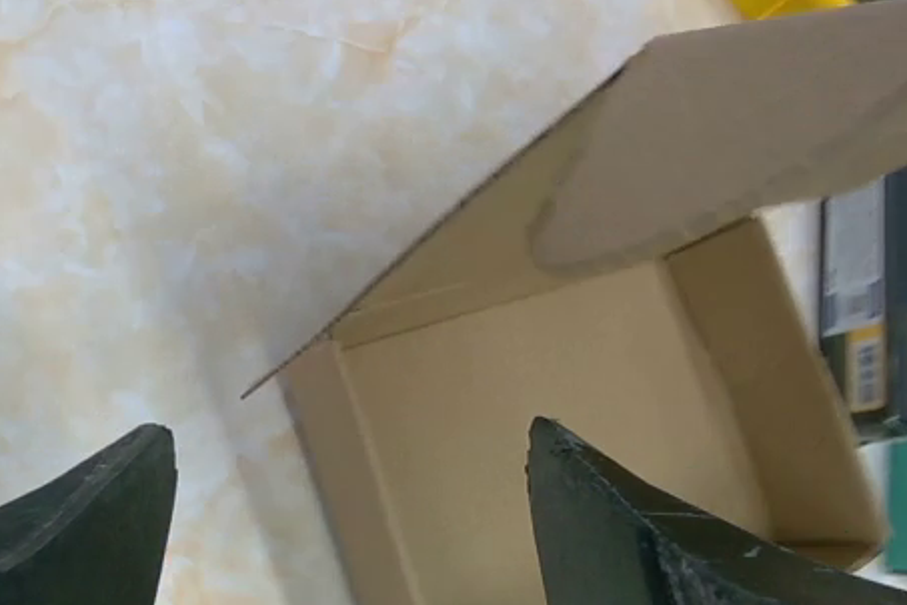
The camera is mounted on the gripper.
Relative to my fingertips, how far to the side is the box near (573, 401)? right 12.1 centimetres
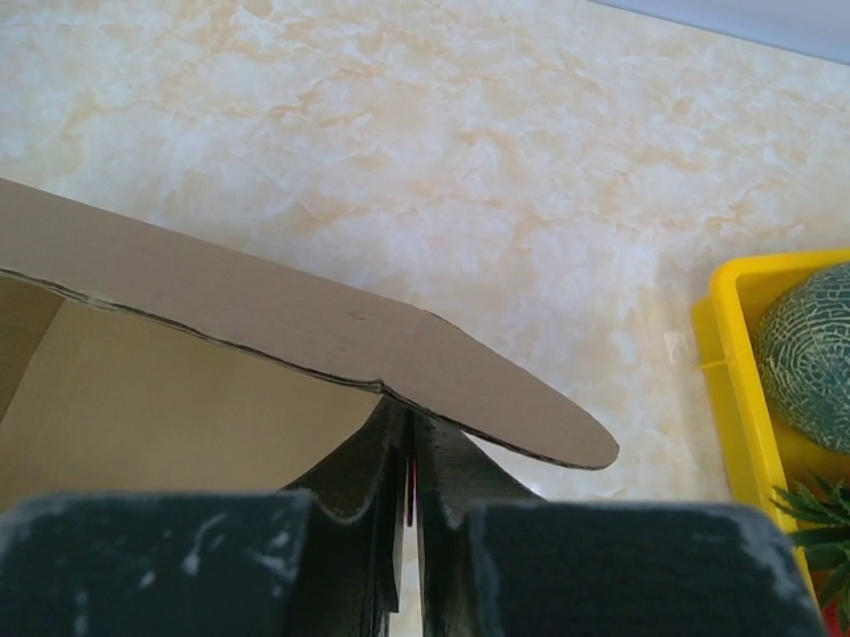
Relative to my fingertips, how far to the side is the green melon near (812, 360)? right 22.4 centimetres
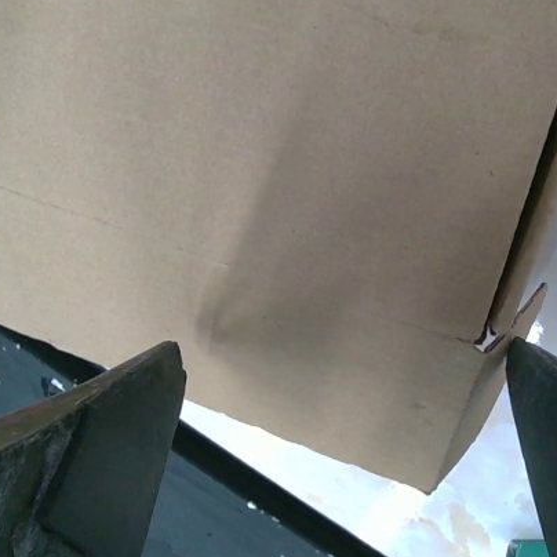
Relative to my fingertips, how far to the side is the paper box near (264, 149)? left 1.6 centimetres
